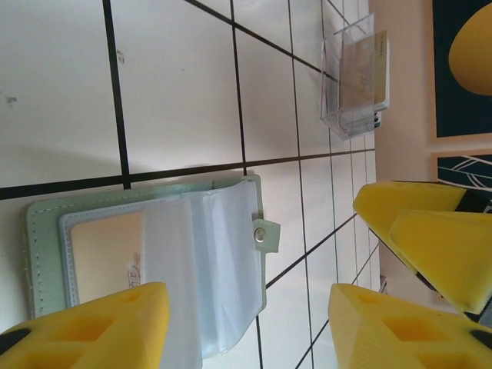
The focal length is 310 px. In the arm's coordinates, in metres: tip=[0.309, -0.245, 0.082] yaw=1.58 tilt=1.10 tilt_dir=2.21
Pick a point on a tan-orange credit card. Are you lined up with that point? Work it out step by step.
Tan-orange credit card: at (104, 257)
Going straight down, the gripper lands at: (117, 274)
Gap right in the picture ≈ -0.006 m
Gap up in the picture ≈ 0.008 m
Picture right, in the arm's axes = (cos(yaw), sin(yaw)) = (cos(1.58), sin(1.58)) = (-0.009, 1.000)
Picture up, in the arm's axes = (-sin(yaw), cos(yaw)) = (-1.000, -0.009)
Move = gap right × picture right + gap up × picture up = -0.006 × (-0.009, 1.000) + 0.008 × (-1.000, -0.009) = (-0.008, -0.006) m
Goal = tip + move = (0.309, -0.245) + (-0.008, -0.006) = (0.301, -0.251) m
Distance to move = √((-0.008)² + (-0.006)²) = 0.010 m
Lined up (within 0.02 m)? 0.010 < 0.02, so yes
